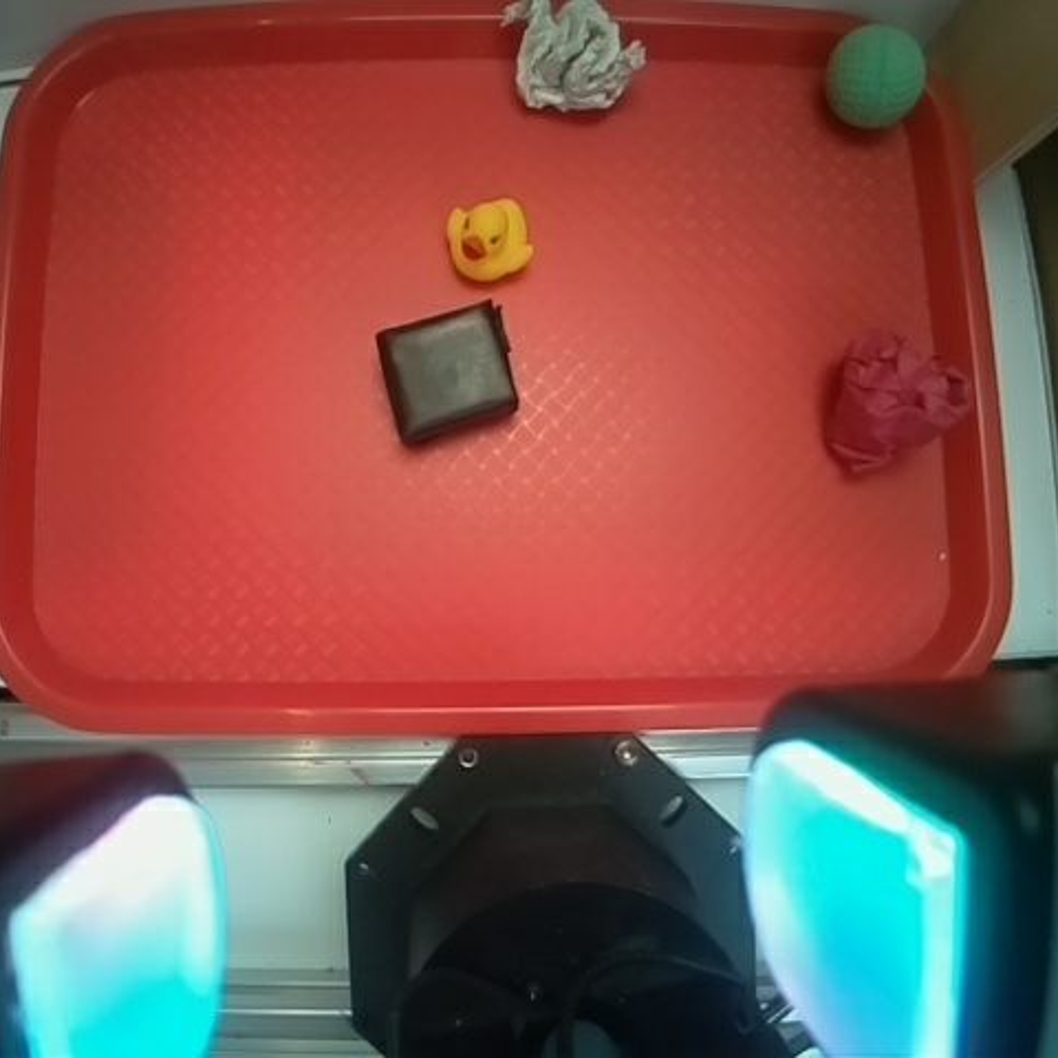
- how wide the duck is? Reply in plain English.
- I'd say 3.1 centimeters.
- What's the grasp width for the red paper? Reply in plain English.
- Probably around 4.9 centimeters.
